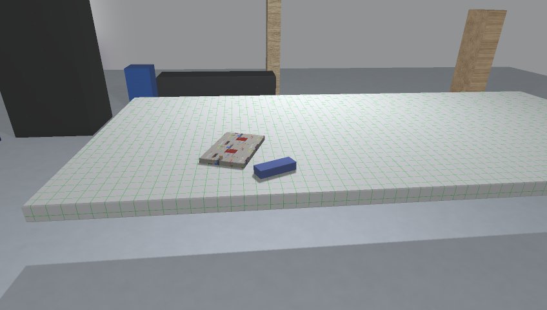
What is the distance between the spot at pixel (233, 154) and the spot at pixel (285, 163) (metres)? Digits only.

0.110

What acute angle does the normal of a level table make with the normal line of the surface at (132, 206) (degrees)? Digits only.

90

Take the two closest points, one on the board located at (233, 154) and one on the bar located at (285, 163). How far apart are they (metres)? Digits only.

0.026

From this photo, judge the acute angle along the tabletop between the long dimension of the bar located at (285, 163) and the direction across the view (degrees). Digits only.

31

